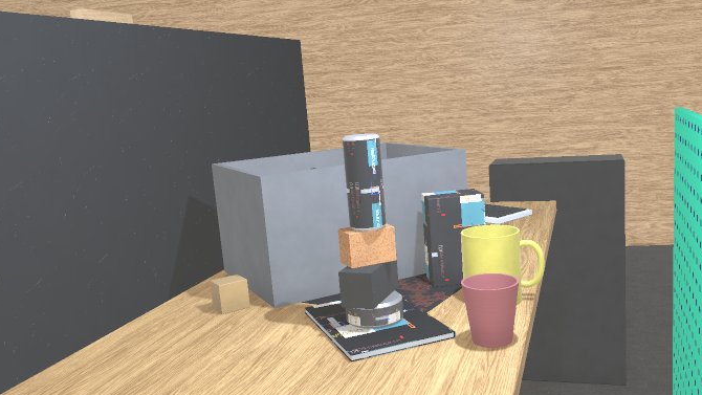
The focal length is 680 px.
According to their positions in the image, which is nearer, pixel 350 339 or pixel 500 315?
pixel 500 315

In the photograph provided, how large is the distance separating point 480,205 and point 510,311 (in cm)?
30.3

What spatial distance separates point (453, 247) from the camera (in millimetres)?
1152

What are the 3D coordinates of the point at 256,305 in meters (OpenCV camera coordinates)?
(-0.160, 0.183, 1.152)

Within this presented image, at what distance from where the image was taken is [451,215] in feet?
3.748

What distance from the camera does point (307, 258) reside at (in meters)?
1.141

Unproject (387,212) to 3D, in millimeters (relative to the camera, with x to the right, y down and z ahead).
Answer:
(64, 26, 1199)

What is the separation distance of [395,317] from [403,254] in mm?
265

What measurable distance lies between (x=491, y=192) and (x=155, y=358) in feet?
6.063

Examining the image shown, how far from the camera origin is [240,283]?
1.130m

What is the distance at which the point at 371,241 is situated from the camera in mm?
965

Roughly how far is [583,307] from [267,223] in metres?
1.822

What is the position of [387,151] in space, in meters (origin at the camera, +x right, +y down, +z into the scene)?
(0.081, -0.103, 1.511)

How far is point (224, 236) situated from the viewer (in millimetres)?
1349

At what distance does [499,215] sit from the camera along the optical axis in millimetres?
1628

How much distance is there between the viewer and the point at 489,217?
1628 mm

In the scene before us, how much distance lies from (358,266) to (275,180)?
229 millimetres

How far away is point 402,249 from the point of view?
1.222 meters

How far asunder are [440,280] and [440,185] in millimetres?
184
